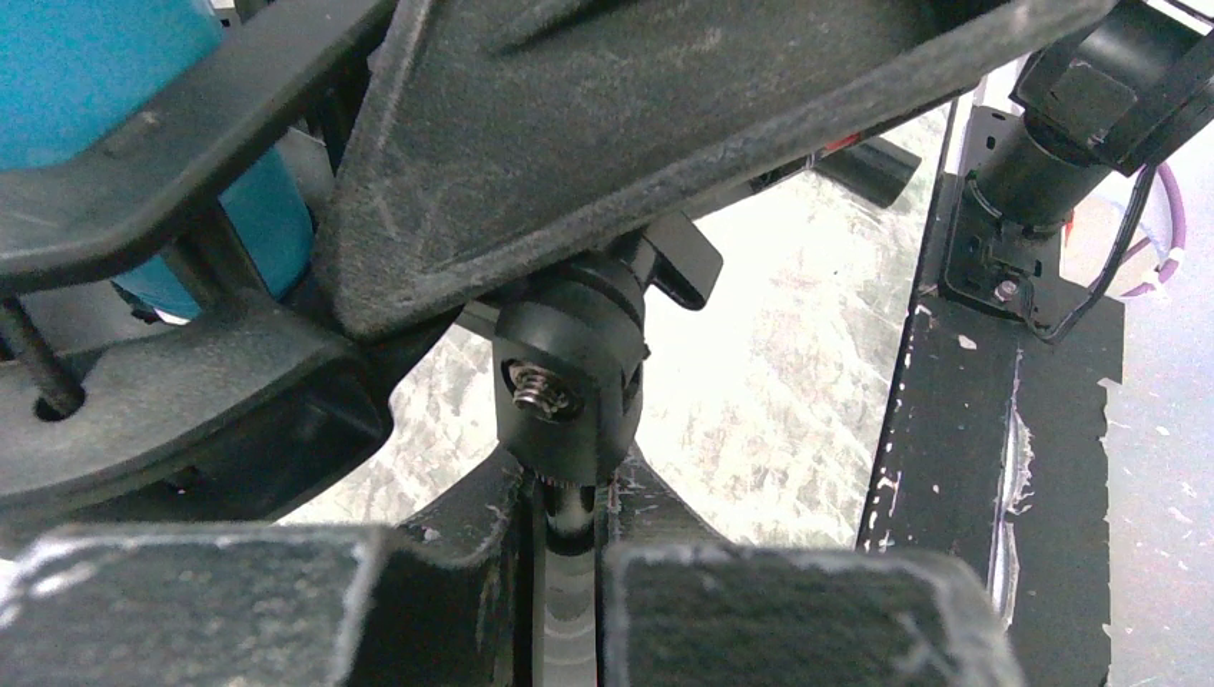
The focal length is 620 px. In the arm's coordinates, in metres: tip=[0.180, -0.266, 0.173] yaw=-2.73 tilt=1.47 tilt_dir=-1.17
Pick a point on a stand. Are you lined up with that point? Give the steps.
Stand: pixel (569, 375)
Going straight down, the gripper lands at: (580, 419)
Error right in the picture ~ -0.003 m
Error up in the picture ~ -0.029 m (as if seen from straight overhead; perspective puts the point's pixel above the landing spot)
Picture right, in the arm's axes = (cos(yaw), sin(yaw)) = (cos(-2.73), sin(-2.73)) = (-0.916, -0.400)
Picture up, in the arm's axes = (-sin(yaw), cos(yaw)) = (0.400, -0.916)
Move = error right * picture right + error up * picture up = -0.003 * (-0.916, -0.400) + (-0.029) * (0.400, -0.916) = (-0.009, 0.028) m
Goal = tip + move = (0.180, -0.266) + (-0.009, 0.028) = (0.171, -0.238) m
Distance to move = sqrt((-0.009)**2 + 0.028**2) = 0.029 m
Lined up (within 0.02 m)? 0.029 >= 0.02, so no
